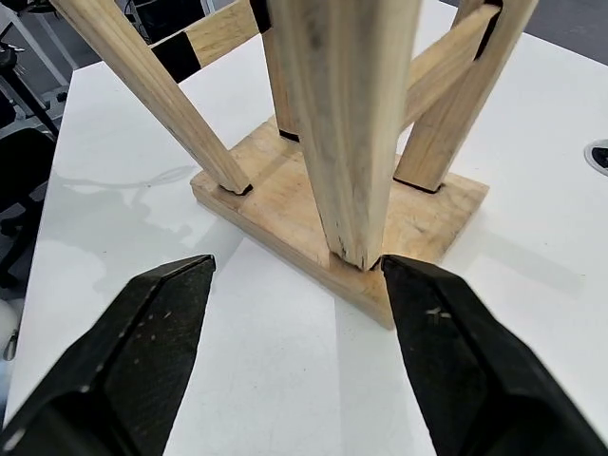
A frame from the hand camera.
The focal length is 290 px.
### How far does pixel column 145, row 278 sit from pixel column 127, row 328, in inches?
~0.5 in.

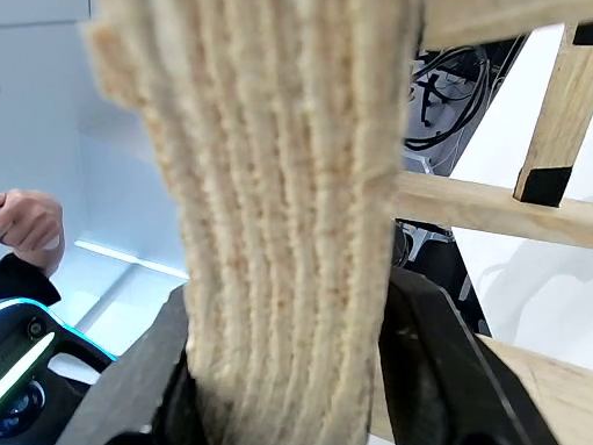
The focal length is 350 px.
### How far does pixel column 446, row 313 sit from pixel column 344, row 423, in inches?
~1.0 in.

